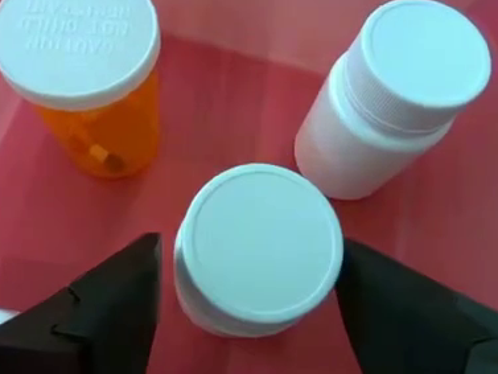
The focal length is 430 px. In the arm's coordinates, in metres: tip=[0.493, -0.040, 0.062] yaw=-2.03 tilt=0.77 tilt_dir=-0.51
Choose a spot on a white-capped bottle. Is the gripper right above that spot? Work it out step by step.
White-capped bottle: pixel (260, 250)
Going straight down, the gripper lands at: (255, 259)
Offset right in the image ≈ -0.002 m
Offset up in the image ≈ -0.003 m
Image right, in the arm's axes = (cos(yaw), sin(yaw)) = (cos(-2.03), sin(-2.03)) = (-0.443, -0.896)
Image up, in the arm's axes = (-sin(yaw), cos(yaw)) = (0.896, -0.443)
Move = offset right · image right + offset up · image up = -0.002 · (-0.443, -0.896) + (-0.003) · (0.896, -0.443) = (-0.002, 0.003) m
New position = tip + move = (0.493, -0.040) + (-0.002, 0.003) = (0.491, -0.037) m
Length of the move = √((-0.002)² + 0.003²) = 0.004 m
Lined up (within 0.02 m)? 0.004 < 0.02, so yes
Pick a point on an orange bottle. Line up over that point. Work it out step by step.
Orange bottle: pixel (87, 69)
Going straight down, the gripper lands at: (255, 259)
Offset right in the image ≈ -0.044 m
Offset up in the image ≈ 0.044 m
Image right, in the arm's axes = (cos(yaw), sin(yaw)) = (cos(-2.03), sin(-2.03)) = (-0.443, -0.896)
Image up, in the arm's axes = (-sin(yaw), cos(yaw)) = (0.896, -0.443)
Move = offset right · image right + offset up · image up = -0.044 · (-0.443, -0.896) + 0.044 · (0.896, -0.443) = (0.059, 0.020) m
New position = tip + move = (0.493, -0.040) + (0.059, 0.020) = (0.552, -0.020) m
Length of the move = √(0.059² + 0.020²) = 0.062 m
Lined up before the move (within 0.02 m)? 0.062 ≥ 0.02, so no
